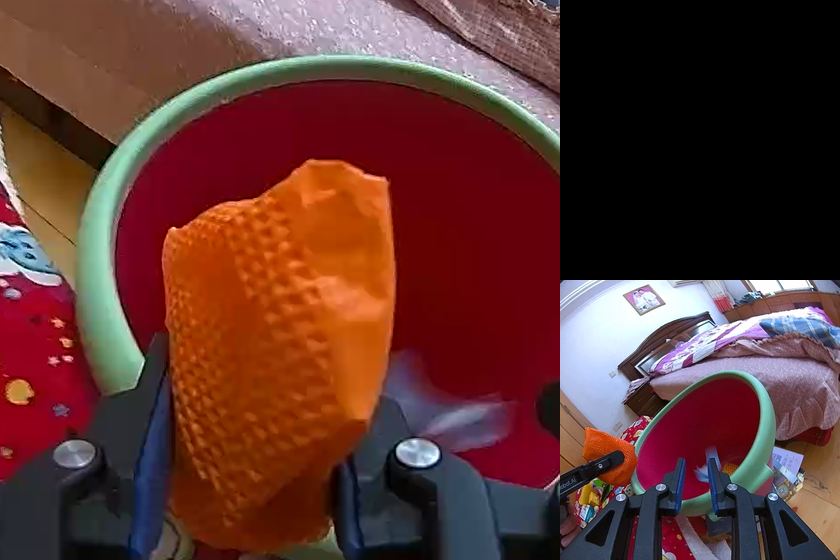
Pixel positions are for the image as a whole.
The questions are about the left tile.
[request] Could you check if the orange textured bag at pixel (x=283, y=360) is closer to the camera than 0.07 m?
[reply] No
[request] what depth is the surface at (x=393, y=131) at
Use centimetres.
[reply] 29.3 cm
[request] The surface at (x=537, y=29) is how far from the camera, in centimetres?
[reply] 50.6 cm
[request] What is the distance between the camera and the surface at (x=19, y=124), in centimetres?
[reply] 97.5 cm
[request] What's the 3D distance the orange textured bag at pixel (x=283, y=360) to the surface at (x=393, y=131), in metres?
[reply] 0.237 m
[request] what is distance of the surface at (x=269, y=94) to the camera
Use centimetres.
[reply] 26.6 cm
